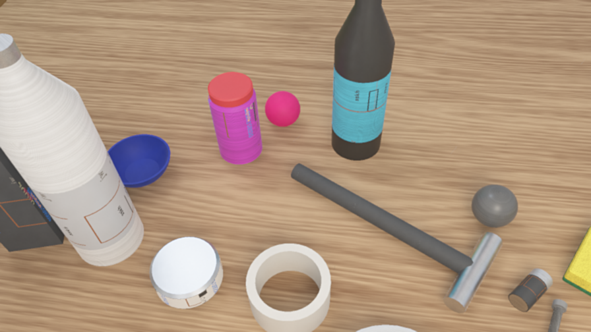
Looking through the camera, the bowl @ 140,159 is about 738 millimetres away.
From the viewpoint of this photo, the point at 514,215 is 611 millimetres away.
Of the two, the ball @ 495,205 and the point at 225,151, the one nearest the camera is the ball @ 495,205.
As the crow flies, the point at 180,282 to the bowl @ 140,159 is 247 millimetres.
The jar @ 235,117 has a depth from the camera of 650 millimetres.
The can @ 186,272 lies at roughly 575 millimetres from the camera.
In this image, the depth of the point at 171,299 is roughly 562 millimetres.
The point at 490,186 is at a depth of 622 millimetres.
